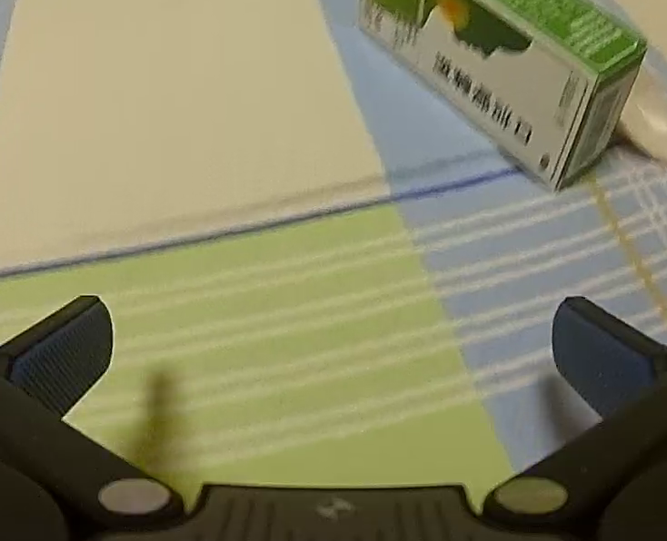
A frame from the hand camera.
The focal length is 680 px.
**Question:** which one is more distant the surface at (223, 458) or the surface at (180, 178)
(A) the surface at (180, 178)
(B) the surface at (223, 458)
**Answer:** A

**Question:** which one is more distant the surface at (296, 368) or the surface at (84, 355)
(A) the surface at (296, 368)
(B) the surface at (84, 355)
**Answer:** A

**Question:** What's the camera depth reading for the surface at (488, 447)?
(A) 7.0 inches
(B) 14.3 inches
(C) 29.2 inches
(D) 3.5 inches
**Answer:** A

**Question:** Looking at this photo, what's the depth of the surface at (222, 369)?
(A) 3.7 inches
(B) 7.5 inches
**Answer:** B

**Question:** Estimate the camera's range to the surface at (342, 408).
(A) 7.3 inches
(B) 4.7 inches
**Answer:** A

